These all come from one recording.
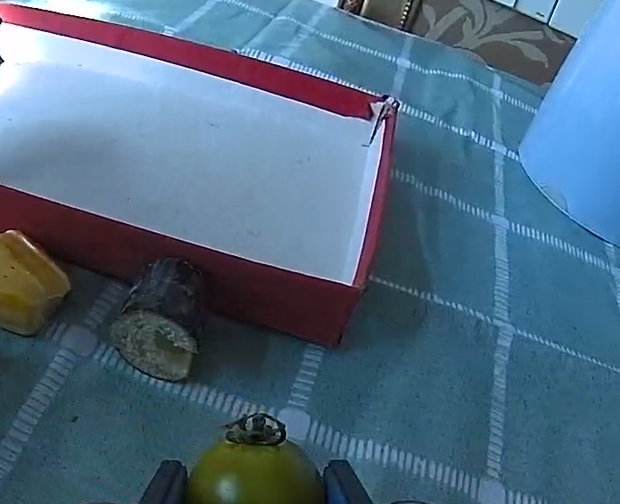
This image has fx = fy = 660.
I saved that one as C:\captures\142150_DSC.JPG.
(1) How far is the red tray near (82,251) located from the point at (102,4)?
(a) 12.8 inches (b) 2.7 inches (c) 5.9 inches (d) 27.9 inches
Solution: a
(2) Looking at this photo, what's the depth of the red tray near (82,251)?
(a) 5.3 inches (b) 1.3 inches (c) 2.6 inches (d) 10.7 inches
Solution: d
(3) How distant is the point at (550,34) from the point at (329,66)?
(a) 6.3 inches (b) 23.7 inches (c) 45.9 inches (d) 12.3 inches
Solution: d
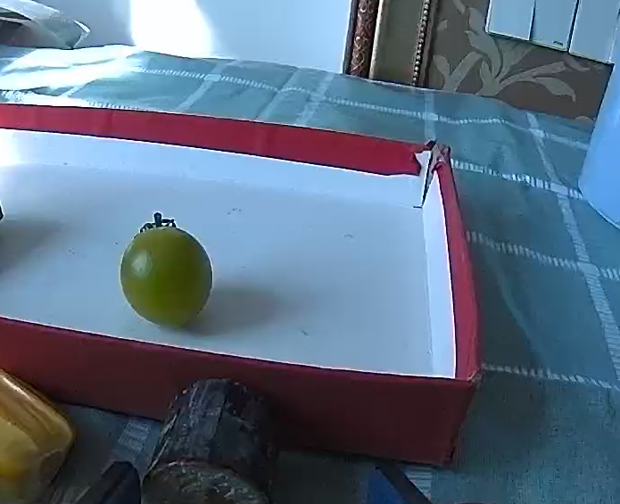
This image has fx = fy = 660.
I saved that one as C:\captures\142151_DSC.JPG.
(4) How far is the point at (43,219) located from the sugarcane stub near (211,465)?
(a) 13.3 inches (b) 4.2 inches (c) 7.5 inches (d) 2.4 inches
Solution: c
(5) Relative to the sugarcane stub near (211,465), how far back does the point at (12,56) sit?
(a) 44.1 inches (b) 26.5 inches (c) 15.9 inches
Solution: c
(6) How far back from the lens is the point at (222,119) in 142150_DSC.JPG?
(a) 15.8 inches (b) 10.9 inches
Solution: a
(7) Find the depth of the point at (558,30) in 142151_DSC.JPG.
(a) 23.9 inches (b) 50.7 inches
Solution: a
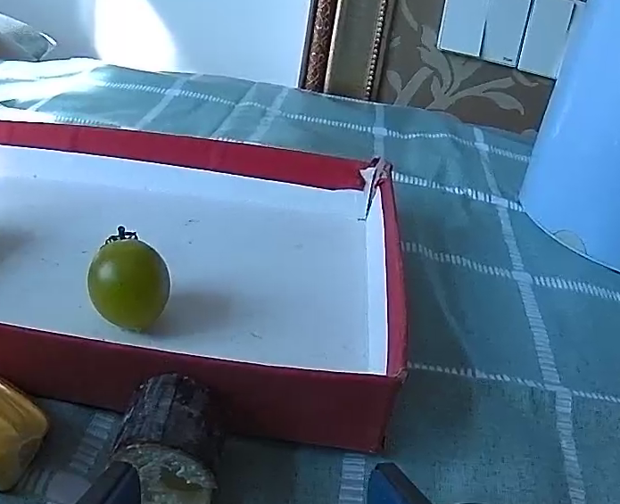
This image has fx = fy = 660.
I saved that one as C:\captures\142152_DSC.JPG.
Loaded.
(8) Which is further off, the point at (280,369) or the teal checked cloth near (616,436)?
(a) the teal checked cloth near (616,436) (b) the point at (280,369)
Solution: a
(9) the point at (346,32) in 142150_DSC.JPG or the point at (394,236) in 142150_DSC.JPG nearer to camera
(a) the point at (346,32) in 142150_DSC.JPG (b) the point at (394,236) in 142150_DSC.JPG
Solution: b
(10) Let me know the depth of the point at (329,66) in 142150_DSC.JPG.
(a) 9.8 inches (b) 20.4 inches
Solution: b
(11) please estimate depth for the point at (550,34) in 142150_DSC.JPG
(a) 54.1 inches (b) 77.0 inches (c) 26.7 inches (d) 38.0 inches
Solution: c
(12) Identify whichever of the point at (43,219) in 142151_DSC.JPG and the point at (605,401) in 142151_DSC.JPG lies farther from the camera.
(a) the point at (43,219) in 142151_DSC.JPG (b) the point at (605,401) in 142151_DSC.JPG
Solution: a
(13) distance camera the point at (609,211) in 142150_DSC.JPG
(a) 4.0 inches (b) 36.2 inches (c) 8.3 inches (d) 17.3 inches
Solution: d
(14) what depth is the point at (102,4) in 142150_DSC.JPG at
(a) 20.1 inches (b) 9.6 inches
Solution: a
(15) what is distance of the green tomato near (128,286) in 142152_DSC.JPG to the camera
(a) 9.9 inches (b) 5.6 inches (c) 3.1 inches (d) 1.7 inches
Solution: a
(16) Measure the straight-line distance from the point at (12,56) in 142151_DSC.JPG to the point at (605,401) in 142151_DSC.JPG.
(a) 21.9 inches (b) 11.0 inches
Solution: a
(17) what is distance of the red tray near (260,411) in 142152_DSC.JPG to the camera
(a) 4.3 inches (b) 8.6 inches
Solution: b
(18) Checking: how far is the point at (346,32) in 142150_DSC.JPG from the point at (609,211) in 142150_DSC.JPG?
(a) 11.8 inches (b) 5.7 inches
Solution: a
